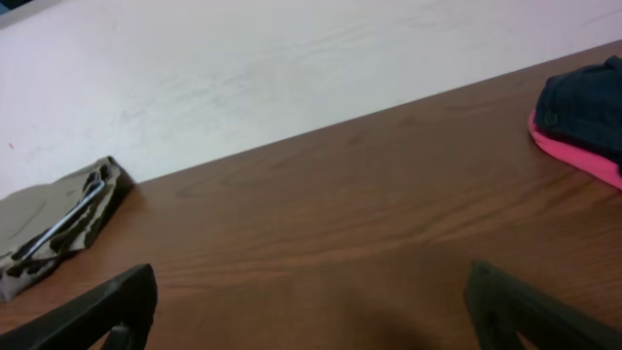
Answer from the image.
How far laterally do the gripper fingers have to travel to be aligned with the navy garment at (x=579, y=102)?
right: 25.4 cm
What's the remaining forward stroke to the navy garment at (x=579, y=102)?
22.5 cm
Tell me whether the hand should shift up or down, as the wrist camera sees it, to point at the navy garment at (x=579, y=102).
up
